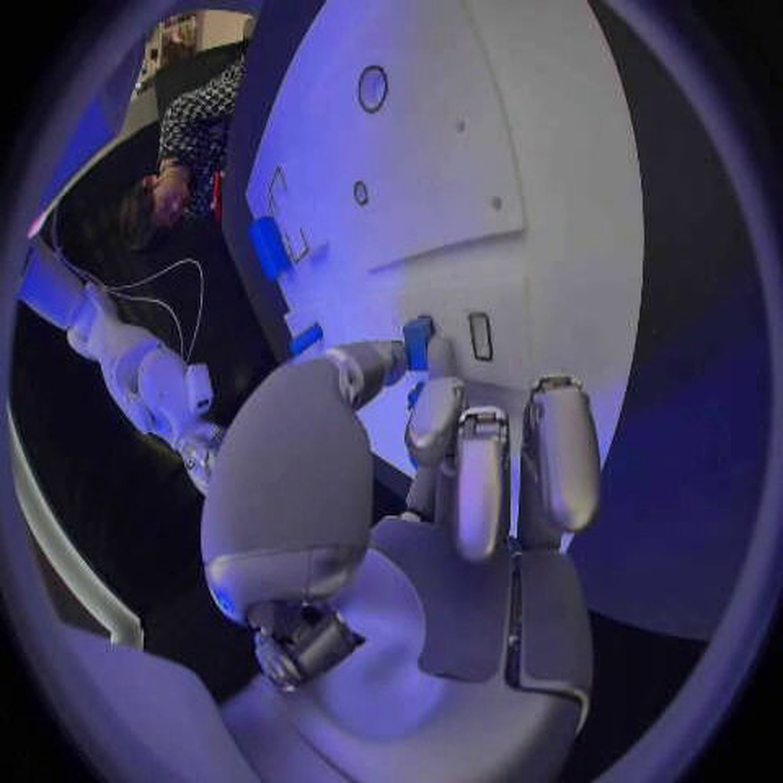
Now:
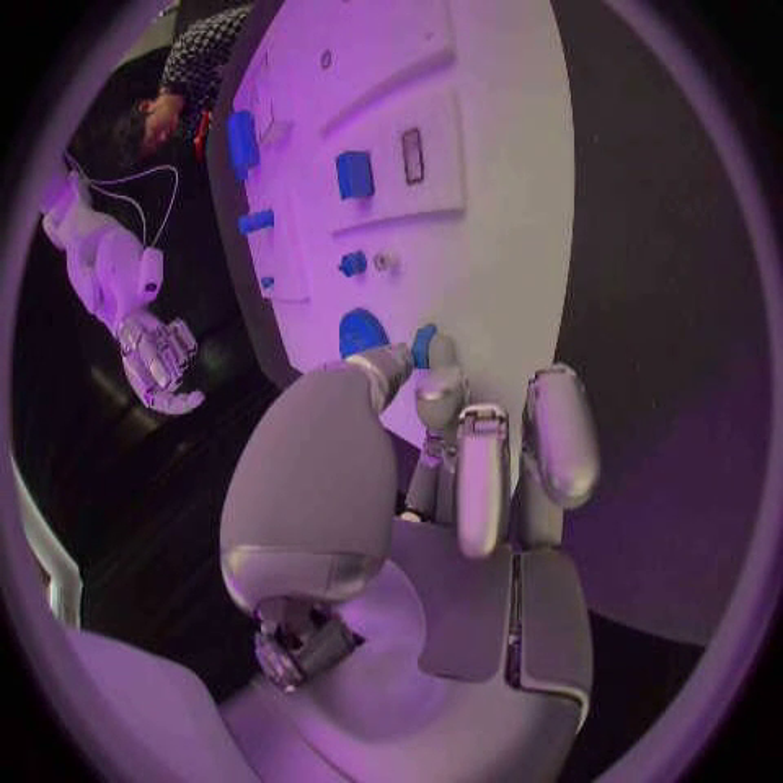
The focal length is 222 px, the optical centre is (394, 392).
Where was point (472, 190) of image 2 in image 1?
[537, 368]
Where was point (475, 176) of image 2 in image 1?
[541, 359]
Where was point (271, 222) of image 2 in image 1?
[320, 336]
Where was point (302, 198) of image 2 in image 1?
[351, 320]
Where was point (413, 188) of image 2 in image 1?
[481, 361]
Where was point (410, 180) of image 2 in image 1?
[478, 353]
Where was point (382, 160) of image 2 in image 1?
[446, 326]
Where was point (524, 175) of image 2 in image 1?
[586, 364]
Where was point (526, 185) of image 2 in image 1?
[586, 373]
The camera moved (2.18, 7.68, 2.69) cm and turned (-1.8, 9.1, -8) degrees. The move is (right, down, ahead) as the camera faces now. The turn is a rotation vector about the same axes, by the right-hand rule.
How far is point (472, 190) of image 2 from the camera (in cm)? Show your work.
Same point in image 1: (537, 368)
Lens distortion: too large to triangulate
Depth ≈ 8.9 cm
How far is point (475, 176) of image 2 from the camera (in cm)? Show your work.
Same point in image 1: (541, 359)
Lens distortion: too large to triangulate
Depth ≈ 8.5 cm
